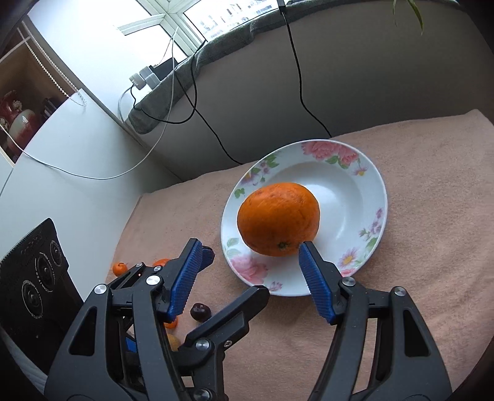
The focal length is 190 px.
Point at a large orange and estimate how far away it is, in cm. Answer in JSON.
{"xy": [278, 219], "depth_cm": 14.5}
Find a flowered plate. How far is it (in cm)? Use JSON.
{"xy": [374, 184], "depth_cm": 14.7}
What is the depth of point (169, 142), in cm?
50.1
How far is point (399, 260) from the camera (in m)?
0.122
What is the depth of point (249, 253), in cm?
19.4
